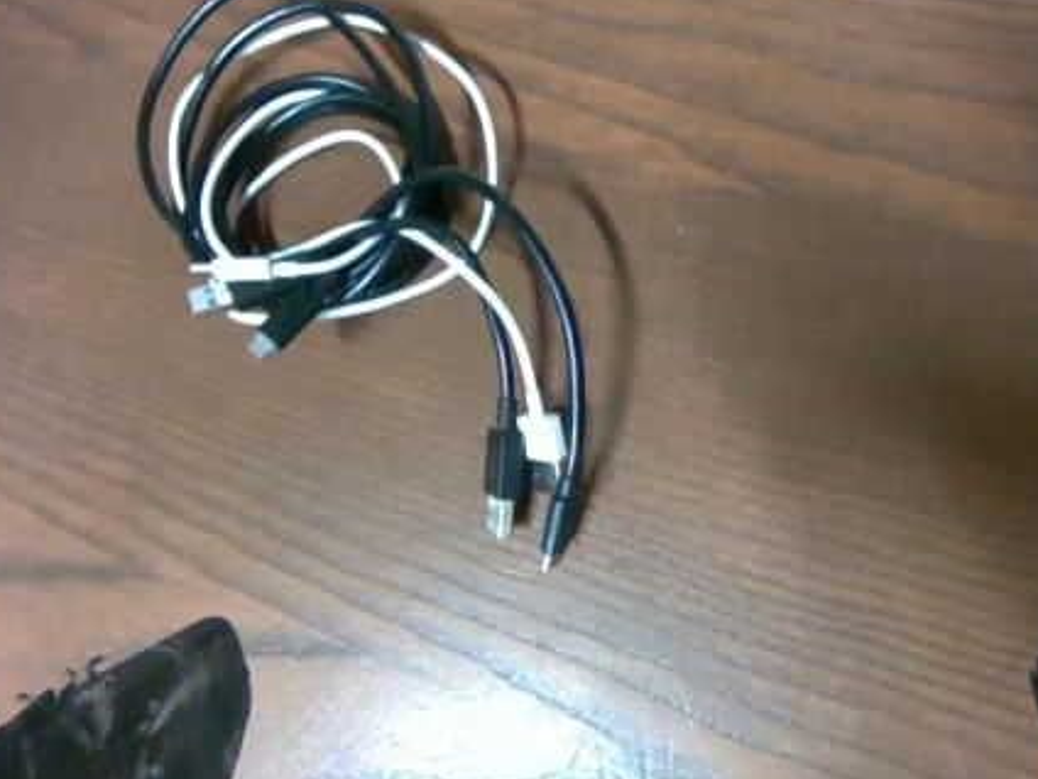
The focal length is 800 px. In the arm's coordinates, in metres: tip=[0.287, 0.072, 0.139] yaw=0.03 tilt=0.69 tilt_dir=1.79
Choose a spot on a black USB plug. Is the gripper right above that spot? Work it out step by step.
Black USB plug: at (505, 442)
Where the gripper would land: (704, 643)
Offset right in the picture ≈ -0.058 m
Offset up in the picture ≈ 0.059 m
Picture right, in the arm's axes = (cos(yaw), sin(yaw)) = (cos(0.03), sin(0.03)) = (1.000, 0.030)
Picture up, in the arm's axes = (-sin(yaw), cos(yaw)) = (-0.030, 1.000)
Move = offset right × picture right + offset up × picture up = -0.058 × (1.000, 0.030) + 0.059 × (-0.030, 1.000) = (-0.060, 0.057) m
Goal = tip + move = (0.287, 0.072) + (-0.060, 0.057) = (0.227, 0.129) m
Length of the move = √((-0.060)² + 0.057²) = 0.083 m
Lined up (within 0.02 m)? 0.083 ≥ 0.02, so no
